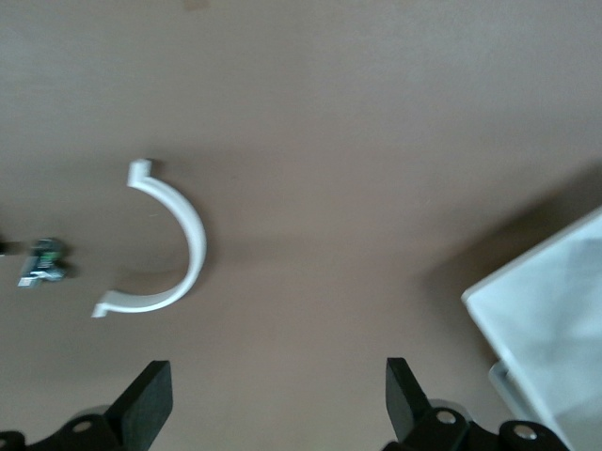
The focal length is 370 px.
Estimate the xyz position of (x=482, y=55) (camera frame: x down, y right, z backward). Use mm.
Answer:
(-174, 178, -362)

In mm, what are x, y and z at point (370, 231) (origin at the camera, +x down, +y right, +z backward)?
(2, 77, -424)

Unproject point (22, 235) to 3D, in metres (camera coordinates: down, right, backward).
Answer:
(0.006, -0.317, -0.407)

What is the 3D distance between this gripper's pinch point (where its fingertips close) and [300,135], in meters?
0.271

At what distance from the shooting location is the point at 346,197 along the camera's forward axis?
408 mm

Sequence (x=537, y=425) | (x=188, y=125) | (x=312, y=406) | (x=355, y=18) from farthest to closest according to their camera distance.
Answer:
(x=312, y=406)
(x=188, y=125)
(x=355, y=18)
(x=537, y=425)

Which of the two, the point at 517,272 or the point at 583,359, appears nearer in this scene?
the point at 517,272

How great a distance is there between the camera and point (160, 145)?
37.9cm

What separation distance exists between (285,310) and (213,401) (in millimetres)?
178

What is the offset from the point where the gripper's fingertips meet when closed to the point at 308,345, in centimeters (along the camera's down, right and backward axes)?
(8.9, 1.6, -31.2)

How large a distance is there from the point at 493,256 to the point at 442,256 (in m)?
0.064

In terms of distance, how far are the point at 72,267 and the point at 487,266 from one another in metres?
0.497

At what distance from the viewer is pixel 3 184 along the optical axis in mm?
386

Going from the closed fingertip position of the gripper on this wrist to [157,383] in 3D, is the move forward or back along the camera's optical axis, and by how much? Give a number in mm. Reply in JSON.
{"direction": "back", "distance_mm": 27}

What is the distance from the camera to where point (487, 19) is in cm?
35.0

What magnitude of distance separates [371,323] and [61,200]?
390mm

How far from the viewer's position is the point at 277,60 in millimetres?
355

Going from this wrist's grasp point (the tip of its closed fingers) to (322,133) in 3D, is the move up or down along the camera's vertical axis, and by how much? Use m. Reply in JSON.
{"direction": "up", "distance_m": 0.163}

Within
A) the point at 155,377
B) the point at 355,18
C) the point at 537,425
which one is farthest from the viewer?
the point at 355,18

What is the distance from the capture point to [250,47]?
350 mm

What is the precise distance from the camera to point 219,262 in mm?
429

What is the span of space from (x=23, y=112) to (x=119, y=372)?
1.085 ft

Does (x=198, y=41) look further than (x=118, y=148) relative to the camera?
No

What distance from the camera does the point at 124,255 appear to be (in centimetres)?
42.1

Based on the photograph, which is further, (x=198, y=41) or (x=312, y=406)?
(x=312, y=406)

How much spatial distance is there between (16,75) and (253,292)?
1.073 ft

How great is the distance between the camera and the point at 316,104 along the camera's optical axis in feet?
1.219
